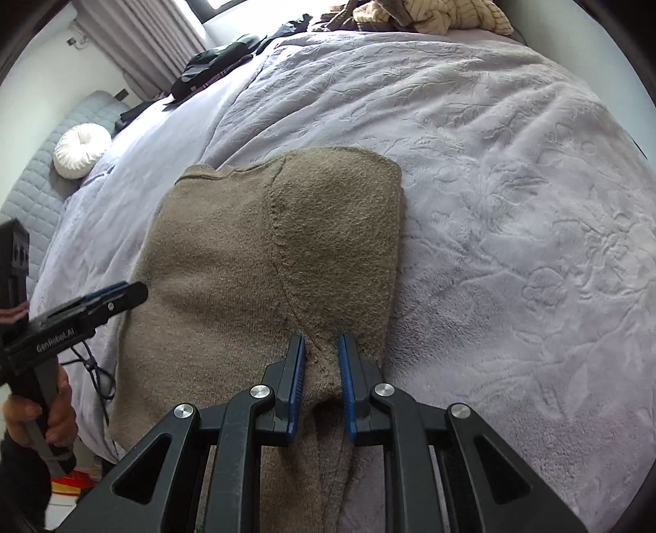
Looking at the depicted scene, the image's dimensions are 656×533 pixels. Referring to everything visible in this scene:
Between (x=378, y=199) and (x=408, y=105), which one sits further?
(x=408, y=105)

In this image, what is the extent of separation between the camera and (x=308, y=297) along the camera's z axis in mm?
128

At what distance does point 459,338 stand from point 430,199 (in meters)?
0.107

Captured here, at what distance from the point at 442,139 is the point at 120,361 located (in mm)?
343

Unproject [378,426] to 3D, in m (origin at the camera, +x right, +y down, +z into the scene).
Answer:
(0.017, 0.044, 0.066)

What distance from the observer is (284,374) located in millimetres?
89

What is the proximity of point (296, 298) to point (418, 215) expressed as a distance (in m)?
0.105

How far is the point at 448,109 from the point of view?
21.0 cm

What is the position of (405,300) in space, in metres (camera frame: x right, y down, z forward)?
(0.047, 0.012, 0.136)

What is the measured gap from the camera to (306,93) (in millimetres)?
298

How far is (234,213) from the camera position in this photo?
183 mm

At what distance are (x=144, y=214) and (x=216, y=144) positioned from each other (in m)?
0.163

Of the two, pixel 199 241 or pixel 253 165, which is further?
pixel 253 165

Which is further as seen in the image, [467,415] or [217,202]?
[217,202]

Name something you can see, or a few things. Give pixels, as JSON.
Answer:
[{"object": "round white cushion", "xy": [82, 149]}, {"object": "grey quilted headboard", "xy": [37, 180]}]

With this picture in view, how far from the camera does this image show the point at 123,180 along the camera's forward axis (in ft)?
1.384

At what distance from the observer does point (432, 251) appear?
0.479 ft

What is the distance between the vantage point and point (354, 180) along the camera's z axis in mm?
153
